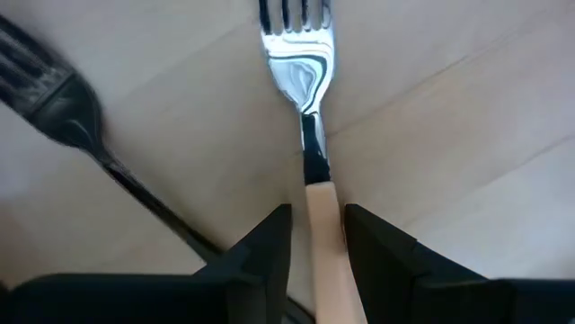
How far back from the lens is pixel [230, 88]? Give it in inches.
Depth: 4 inches.
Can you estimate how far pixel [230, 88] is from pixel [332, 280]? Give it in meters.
They're about 0.08 meters apart.
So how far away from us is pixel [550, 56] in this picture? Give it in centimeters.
About 10 centimeters.
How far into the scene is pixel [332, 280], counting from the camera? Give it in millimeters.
It's about 111 millimeters away.
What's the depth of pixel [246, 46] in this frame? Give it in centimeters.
About 9 centimeters from the camera.
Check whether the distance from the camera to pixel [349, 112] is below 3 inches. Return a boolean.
false
